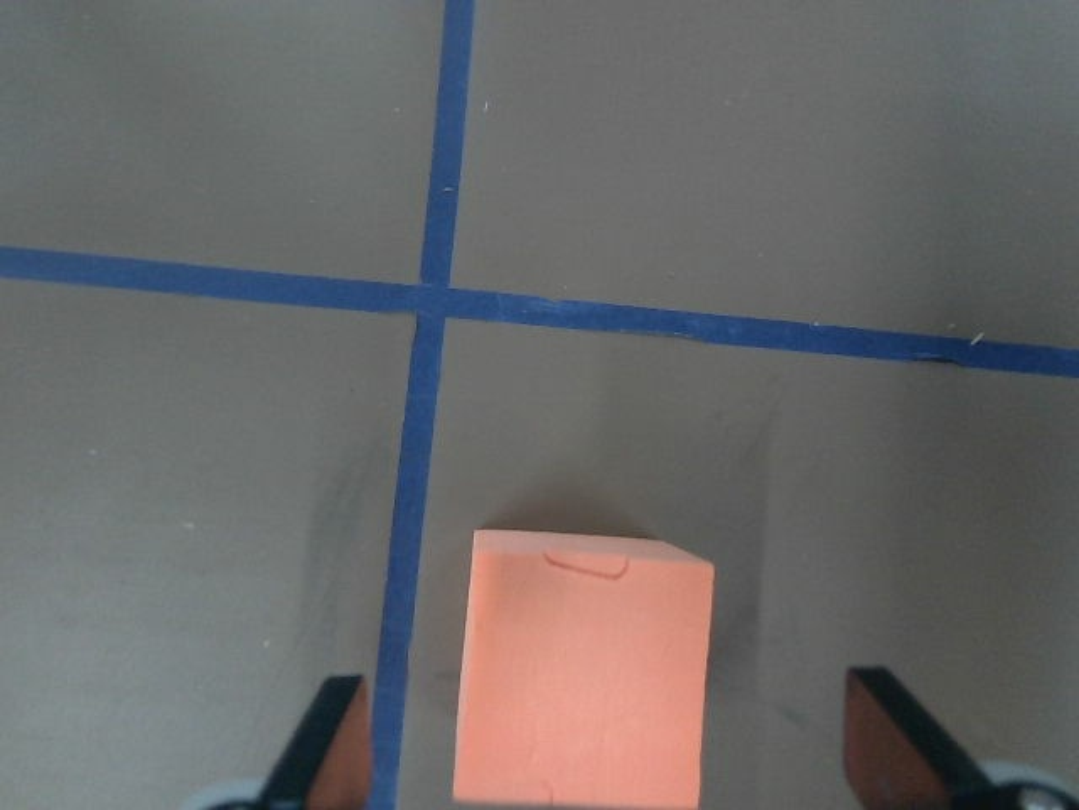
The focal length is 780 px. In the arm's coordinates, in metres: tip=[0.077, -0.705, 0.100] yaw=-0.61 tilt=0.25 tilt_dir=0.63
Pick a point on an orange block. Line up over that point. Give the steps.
Orange block: at (585, 628)
Where the gripper would land: (584, 662)
Gap right in the picture: about 0.000 m
Gap up in the picture: about 0.009 m
Picture right, in the arm's axes = (cos(yaw), sin(yaw)) = (cos(-0.61), sin(-0.61)) = (0.820, -0.573)
Picture up, in the arm's axes = (-sin(yaw), cos(yaw)) = (0.573, 0.820)
Move = gap right * picture right + gap up * picture up = 0.000 * (0.820, -0.573) + 0.009 * (0.573, 0.820) = (0.005, 0.007) m
Goal = tip + move = (0.077, -0.705) + (0.005, 0.007) = (0.082, -0.698) m
Length of the move = sqrt(0.005^2 + 0.007^2) = 0.009 m
Lined up before moving (within 0.02 m)? 0.009 < 0.02, so yes
